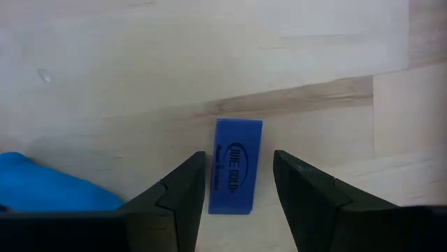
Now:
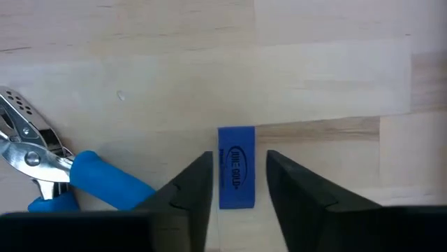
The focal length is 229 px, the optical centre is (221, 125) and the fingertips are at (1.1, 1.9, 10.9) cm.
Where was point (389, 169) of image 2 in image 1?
[384, 137]
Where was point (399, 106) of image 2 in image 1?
[395, 62]
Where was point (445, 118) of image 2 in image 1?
[446, 71]
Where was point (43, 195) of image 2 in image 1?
out of view
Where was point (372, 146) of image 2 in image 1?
[364, 112]
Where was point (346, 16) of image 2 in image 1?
out of view
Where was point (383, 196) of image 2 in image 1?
[377, 168]
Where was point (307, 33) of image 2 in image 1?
out of view
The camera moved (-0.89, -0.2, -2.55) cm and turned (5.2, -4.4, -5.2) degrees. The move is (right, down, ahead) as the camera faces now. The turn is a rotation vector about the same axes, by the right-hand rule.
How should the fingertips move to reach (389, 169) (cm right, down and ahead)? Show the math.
Same point in image 1: (384, 137)
Lens distortion: small
With the camera's turn undone = (384, 137) rotated by (-5.2, 4.4, 5.2) degrees = (411, 176)
Disparity in x = 411 - 389 = 22 px
Pixels from centre = 411 - 221 = 190 px
Depth = (focal length * move right - pixels from centre * move ahead) / disparity = (229 * (-0.89) - 190 * (-2.55)) / 22 = (-203.81 - (-484.5)) / 22 = 280.69 / 22 = 12.8 cm
Right of the camera ≈ 9.6 cm
Down from the camera ≈ 2.5 cm
Offset = (right, down, depth) - fingertips = (9.6, 2.5, 12.8) - (1.1, 1.9, 10.9) = (8.5, 0.6, 1.9) cm
Between the fingers? no
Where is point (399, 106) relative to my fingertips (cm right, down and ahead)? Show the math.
Same point in image 1: (395, 62)
Lens distortion: small
With the camera's turn undone = (395, 62) rotated by (-5.2, 4.4, 5.2) degrees = (425, 98)
Disparity in x = 425 - 399 = 26 px
Pixels from centre = 425 - 221 = 204 px
Depth = (focal length * move right - pixels from centre * move ahead) / disparity = (229 * (-0.89) - 204 * (-2.55)) / 26 = (-203.81 - (-520.2)) / 26 = 316.39 / 26 = 12.2 cm
Right of the camera ≈ 9.7 cm
Down from the camera ≈ -1.0 cm
Offset = (right, down, depth) - fingertips = (9.7, -1.0, 12.2) - (1.1, 1.9, 10.9) = (8.6, -2.9, 1.3) cm
Between the fingers? no
